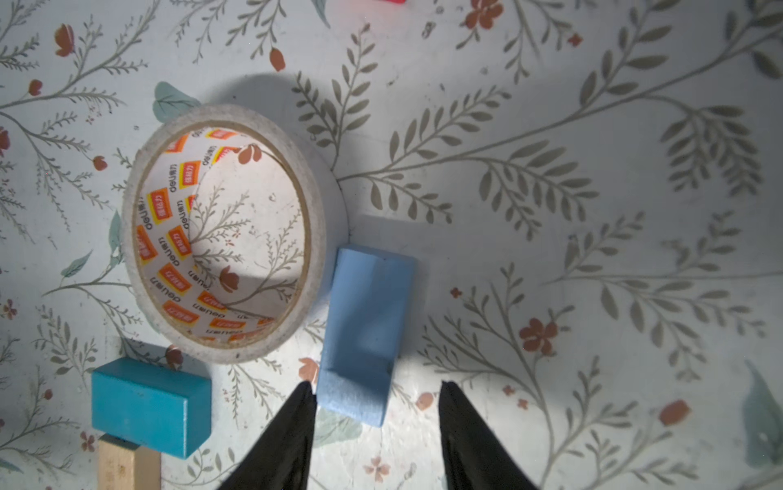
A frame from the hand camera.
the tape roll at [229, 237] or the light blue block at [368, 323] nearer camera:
the light blue block
